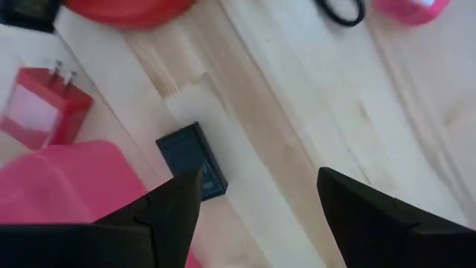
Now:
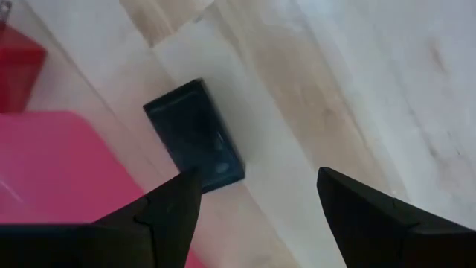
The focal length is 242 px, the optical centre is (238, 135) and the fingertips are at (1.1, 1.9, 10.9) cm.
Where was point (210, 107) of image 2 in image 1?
[203, 142]
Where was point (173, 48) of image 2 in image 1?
[178, 100]
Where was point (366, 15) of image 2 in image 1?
[311, 81]
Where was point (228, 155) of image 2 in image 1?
[213, 176]
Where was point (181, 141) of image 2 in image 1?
[181, 165]
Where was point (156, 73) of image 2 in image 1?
[166, 117]
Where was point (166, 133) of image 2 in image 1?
[171, 160]
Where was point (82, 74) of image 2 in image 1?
[115, 116]
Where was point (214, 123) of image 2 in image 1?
[204, 153]
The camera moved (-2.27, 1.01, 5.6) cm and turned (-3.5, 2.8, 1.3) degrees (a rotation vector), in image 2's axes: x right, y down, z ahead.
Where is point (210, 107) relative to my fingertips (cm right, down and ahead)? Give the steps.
In image 1: (203, 142)
Lens distortion: small
With the camera's turn undone = (203, 142) rotated by (3.5, -2.8, -1.3) degrees = (191, 128)
Shift in y = 128 - 107 = 21 px
Pixels from centre = 128 - 135 = -7 px
Depth = (focal length * move down - pixels from centre * move ahead) / shift = (242 * 1.01 - (-7) * 5.6) / 21 = (244.42 - (-39.2)) / 21 = 283.62 / 21 = 13.5 cm
Right of the camera = (x - centre x) * depth / focal length = (210 - 238) * 13.5 / 242 = -1.6 cm
Down from the camera = (y - centre y) * depth / focal length = (107 - 135) * 13.5 / 242 = -1.6 cm
Offset = (right, down, depth) - fingertips = (-1.6, -1.6, 13.5) - (1.1, 1.9, 10.9) = (-2.7, -3.5, 2.6) cm
If I closed now, would that point be between the fingertips? no
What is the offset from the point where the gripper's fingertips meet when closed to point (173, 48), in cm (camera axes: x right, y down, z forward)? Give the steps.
In image 1: (178, 100)
Lens distortion: small
With the camera's turn undone = (178, 100) rotated by (3.5, -2.8, -1.3) degrees = (164, 86)
Shift in y = 86 - 48 = 38 px
Pixels from centre = 86 - 135 = -49 px
Depth = (focal length * move down - pixels from centre * move ahead) / shift = (242 * 1.01 - (-49) * 5.6) / 38 = (244.42 - (-274.4)) / 38 = 518.82 / 38 = 13.7 cm
Right of the camera = (x - centre x) * depth / focal length = (173 - 238) * 13.7 / 242 = -3.7 cm
Down from the camera = (y - centre y) * depth / focal length = (48 - 135) * 13.7 / 242 = -4.9 cm
Offset = (right, down, depth) - fingertips = (-3.7, -4.9, 13.7) - (1.1, 1.9, 10.9) = (-4.8, -6.8, 2.8) cm
If I closed now, would that point be between the fingertips? no
